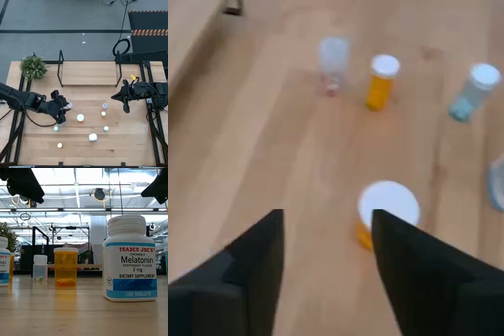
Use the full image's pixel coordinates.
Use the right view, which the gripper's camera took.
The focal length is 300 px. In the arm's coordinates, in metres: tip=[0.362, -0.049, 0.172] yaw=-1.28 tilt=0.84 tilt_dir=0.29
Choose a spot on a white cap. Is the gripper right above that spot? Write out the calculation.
White cap: pixel (387, 195)
Going straight down, the gripper lands at: (310, 286)
Gap right in the picture ~ 0.057 m
Gap up in the picture ~ 0.057 m
Picture right, in the arm's axes = (cos(yaw), sin(yaw)) = (cos(-1.28), sin(-1.28)) = (0.287, -0.958)
Picture up, in the arm's axes = (-sin(yaw), cos(yaw)) = (0.958, 0.287)
Move = gap right * picture right + gap up * picture up = 0.057 * (0.287, -0.958) + 0.057 * (0.958, 0.287) = (0.071, -0.038) m
New position = tip + move = (0.362, -0.049) + (0.071, -0.038) = (0.433, -0.087) m
Length of the move = sqrt(0.071**2 + (-0.038)**2) = 0.081 m
Lined up (within 0.02 m)? 0.081 >= 0.02, so no
